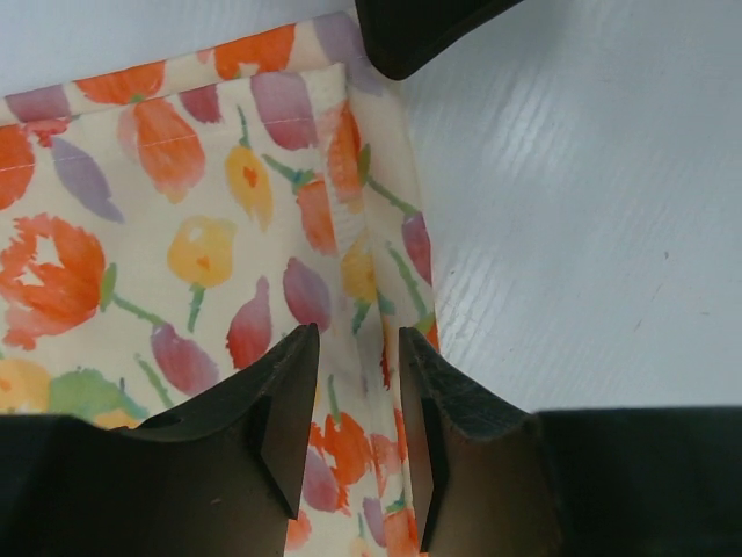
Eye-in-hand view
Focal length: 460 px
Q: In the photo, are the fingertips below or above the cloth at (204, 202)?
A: Below.
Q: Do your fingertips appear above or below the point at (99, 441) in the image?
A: Above.
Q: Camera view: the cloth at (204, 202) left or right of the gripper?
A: Left.
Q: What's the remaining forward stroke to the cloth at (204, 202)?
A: 4.8 centimeters.
